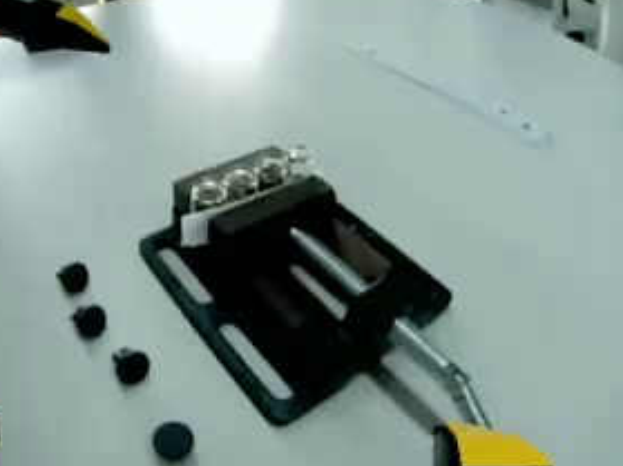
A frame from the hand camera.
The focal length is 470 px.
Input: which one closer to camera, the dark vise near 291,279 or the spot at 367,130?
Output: the dark vise near 291,279
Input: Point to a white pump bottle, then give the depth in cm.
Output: not found
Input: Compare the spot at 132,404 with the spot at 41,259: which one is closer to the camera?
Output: the spot at 132,404
